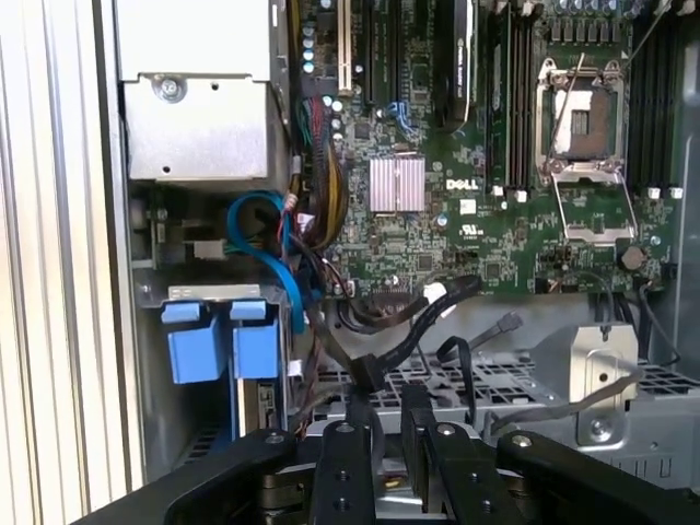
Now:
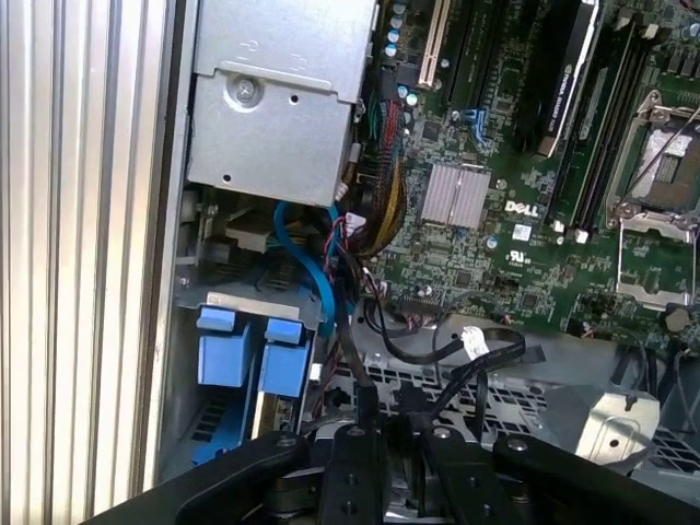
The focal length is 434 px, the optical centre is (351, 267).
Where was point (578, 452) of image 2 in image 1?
[571, 394]
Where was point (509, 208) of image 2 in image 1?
[450, 186]
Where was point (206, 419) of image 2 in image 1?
[198, 448]
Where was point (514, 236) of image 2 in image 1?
[462, 211]
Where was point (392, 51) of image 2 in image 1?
[310, 68]
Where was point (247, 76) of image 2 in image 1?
[168, 74]
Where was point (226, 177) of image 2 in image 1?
[166, 169]
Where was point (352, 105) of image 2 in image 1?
[268, 84]
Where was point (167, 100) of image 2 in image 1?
[100, 108]
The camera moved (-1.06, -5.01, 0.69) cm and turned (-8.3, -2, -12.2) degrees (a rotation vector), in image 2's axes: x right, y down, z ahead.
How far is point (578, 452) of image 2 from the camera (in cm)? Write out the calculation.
Same point in image 1: (571, 394)
Lens distortion: small
With the camera's turn undone = (571, 394) rotated by (8.3, 2, 12.2) degrees = (557, 374)
Shift in y = 374 − 452 = -78 px
Pixels from centre = 374 − 267 = 107 px
Depth = (focal length × move down − pixels from centre × move ahead) ÷ shift = (434 × (-5.01) − 107 × 0.69) ÷ (-78) = (-2174.34 − 73.83) ÷ (-78) = -2248.17 ÷ (-78) = 28.8 cm
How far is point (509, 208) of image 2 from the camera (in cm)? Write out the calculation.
Same point in image 1: (450, 186)
Lens distortion: small
With the camera's turn undone = (450, 186) rotated by (8.3, 2, 12.2) degrees = (492, 144)
Shift in y = 144 − 208 = -64 px
Pixels from centre = 144 − 267 = -123 px
Depth = (focal length × move down − pixels from centre × move ahead) ÷ shift = (434 × (-5.01) − (-123) × 0.69) ÷ (-64) = (-2174.34 − (-84.87)) ÷ (-64) = -2089.47 ÷ (-64) = 32.6 cm
